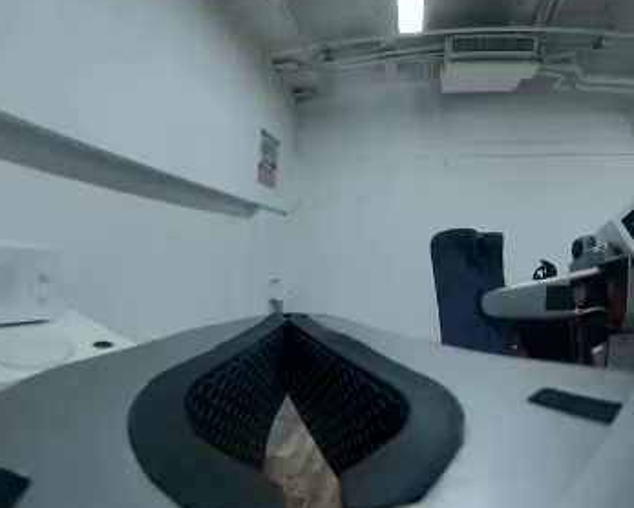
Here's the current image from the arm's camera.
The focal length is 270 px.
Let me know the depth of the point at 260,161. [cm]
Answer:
249.9 cm
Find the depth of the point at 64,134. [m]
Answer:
0.815 m
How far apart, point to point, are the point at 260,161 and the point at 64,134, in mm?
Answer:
1818 mm
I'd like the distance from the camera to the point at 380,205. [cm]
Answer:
302.2 cm
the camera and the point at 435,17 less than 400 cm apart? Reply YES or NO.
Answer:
YES
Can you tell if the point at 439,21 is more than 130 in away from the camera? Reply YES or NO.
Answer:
NO
